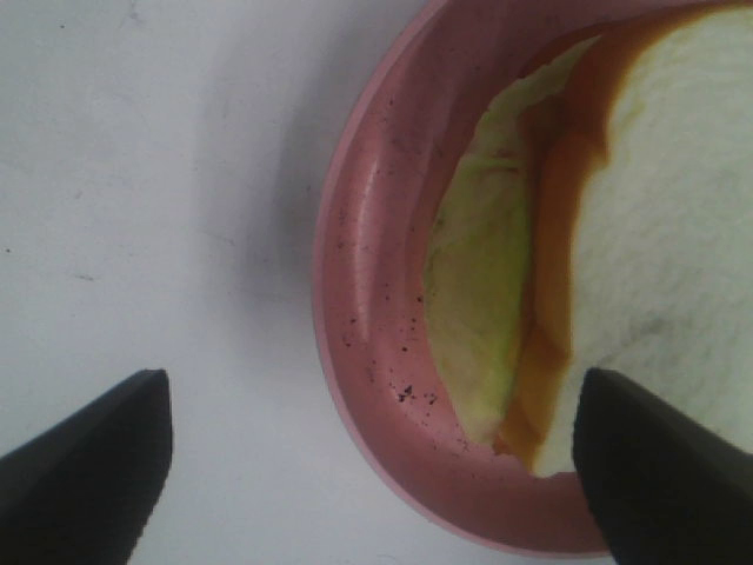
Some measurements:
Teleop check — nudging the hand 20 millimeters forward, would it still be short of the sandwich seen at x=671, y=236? Yes
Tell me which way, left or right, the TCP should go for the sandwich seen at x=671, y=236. To bring the tool in line with the sandwich seen at x=671, y=236, nudge it right.
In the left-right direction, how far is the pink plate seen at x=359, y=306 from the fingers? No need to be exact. Centering the tool tip on the pink plate seen at x=359, y=306 calls for a sideways translation of 4 millimeters to the left.
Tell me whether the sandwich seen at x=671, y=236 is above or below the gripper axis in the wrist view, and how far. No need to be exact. Aligning the fingers with the sandwich seen at x=671, y=236, as seen in the wrist camera, takes a vertical move of 20 millimeters up.
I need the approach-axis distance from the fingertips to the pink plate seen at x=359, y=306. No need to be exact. In the gripper's forward direction, the gap from the tips to the pink plate seen at x=359, y=306 measures 78 millimeters.
